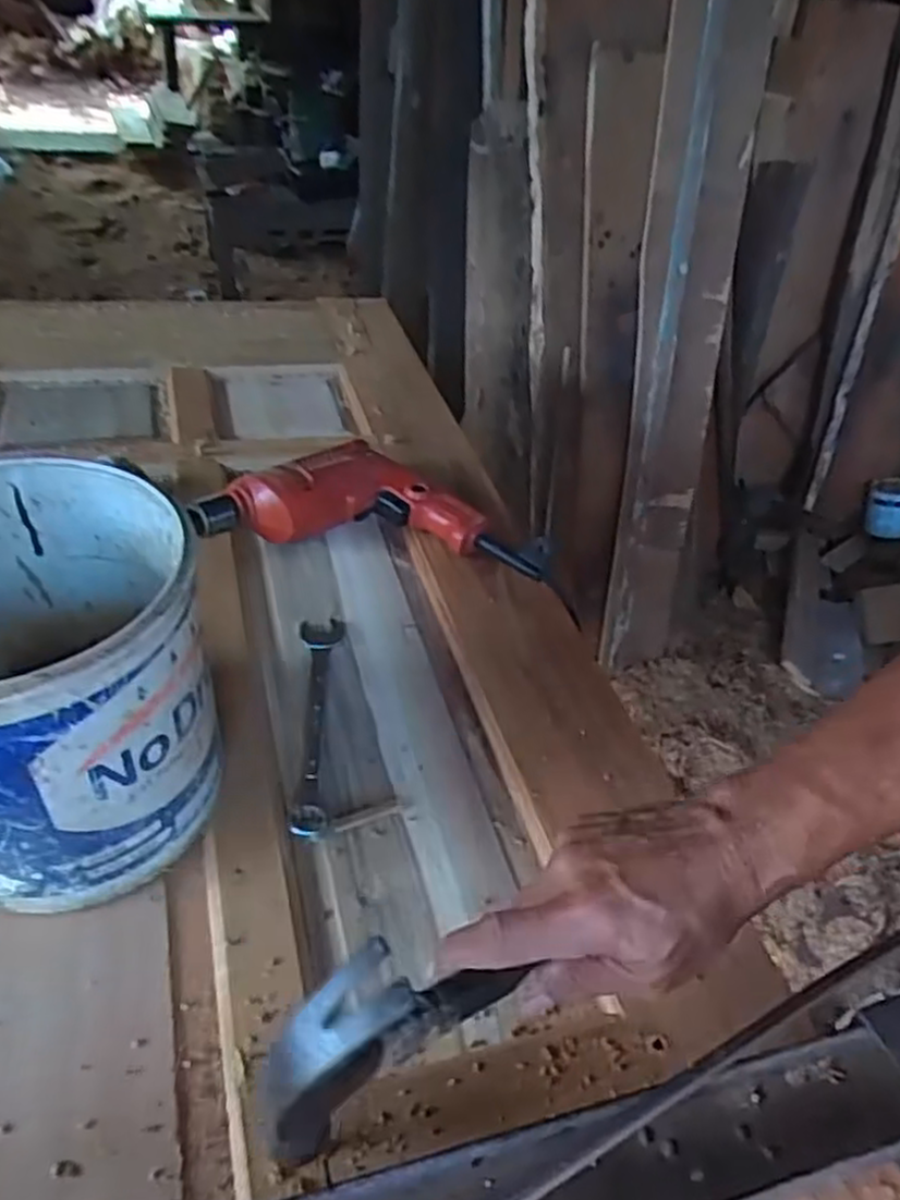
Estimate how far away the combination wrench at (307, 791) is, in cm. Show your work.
Opposite edges: (323, 624), (310, 838)
Actual size across the line of sight ≈ 15.3 cm
Size in pixels = √((323 − 310)² + (838 − 624)²) = 214 px
Focal length ≈ 800 px
Depth = focal length × actual size ÷ size in pixels = 800 × 15.3 ÷ 214 = 57.2 cm
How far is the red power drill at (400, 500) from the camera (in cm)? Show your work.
Opposite edges: (187, 507), (546, 554)
Actual size across the line of sight ≈ 32.8 cm
Size in pixels = √((546 − 187)² + (554 − 507)²) = 362 px
Depth = focal length × actual size ÷ size in pixels = 800 × 32.8 ÷ 362 = 72.5 cm
